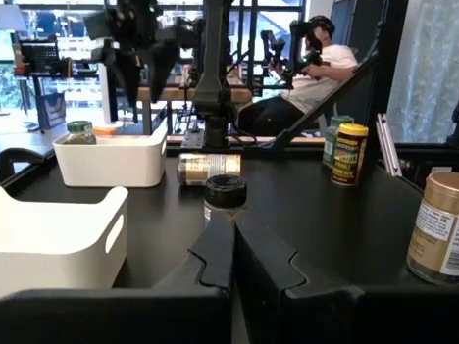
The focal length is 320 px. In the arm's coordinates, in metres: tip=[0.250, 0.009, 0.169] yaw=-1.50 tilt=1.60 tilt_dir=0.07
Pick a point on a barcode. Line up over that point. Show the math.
Barcode: at (458, 257)
Spot straight below the gripper: below the image
Offset right in the image: about 0.257 m
Offset up in the image: about 0.185 m
Image right, in the arm's axes = (cos(yaw), sin(yaw)) = (cos(-1.50), sin(-1.50)) = (0.071, -0.997)
Image up, in the arm's axes = (-sin(yaw), cos(yaw)) = (0.997, 0.071)
Move = offset right * image right + offset up * image up = 0.257 * (0.071, -0.997) + 0.185 * (0.997, 0.071) = (0.203, -0.243) m
Target = tip + move = (0.250, 0.009) + (0.203, -0.243) = (0.453, -0.234) m
Length of the move = sqrt(0.203^2 + (-0.243)^2) = 0.317 m
Already lined up (within 0.02 m)? 0.317 >= 0.02, so no
